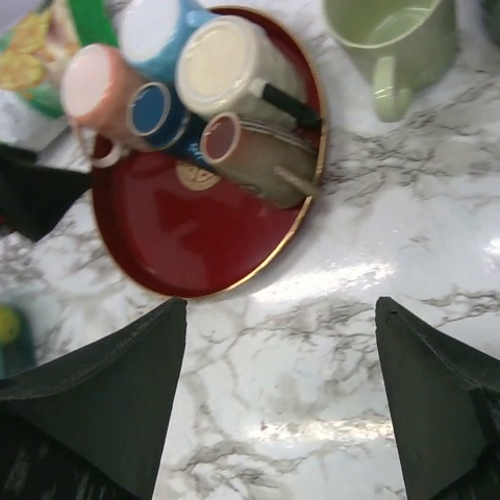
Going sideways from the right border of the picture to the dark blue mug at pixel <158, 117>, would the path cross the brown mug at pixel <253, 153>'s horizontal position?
Yes
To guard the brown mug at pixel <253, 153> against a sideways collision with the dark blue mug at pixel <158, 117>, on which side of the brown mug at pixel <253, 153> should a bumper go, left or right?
Left
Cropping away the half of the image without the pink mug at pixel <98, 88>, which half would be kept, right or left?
Left
